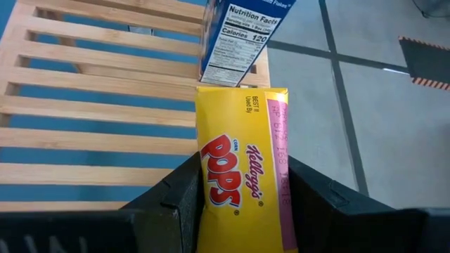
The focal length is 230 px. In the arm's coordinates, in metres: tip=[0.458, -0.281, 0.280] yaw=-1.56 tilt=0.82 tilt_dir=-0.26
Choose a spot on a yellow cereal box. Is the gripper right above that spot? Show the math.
Yellow cereal box: at (243, 175)
Where the gripper would land: (245, 164)
Gap right in the image ≈ -0.010 m
Gap up in the image ≈ -0.011 m
Image right, in the arm's axes = (cos(yaw), sin(yaw)) = (cos(-1.56), sin(-1.56)) = (0.011, -1.000)
Image up, in the arm's axes = (-sin(yaw), cos(yaw)) = (1.000, 0.011)
Move = gap right × image right + gap up × image up = -0.010 × (0.011, -1.000) + (-0.011) × (1.000, 0.011) = (-0.011, 0.010) m
Goal = tip + move = (0.458, -0.281) + (-0.011, 0.010) = (0.447, -0.271) m
Distance to move = √((-0.011)² + 0.010²) = 0.015 m
Lined up (within 0.02 m)? 0.015 < 0.02, so yes
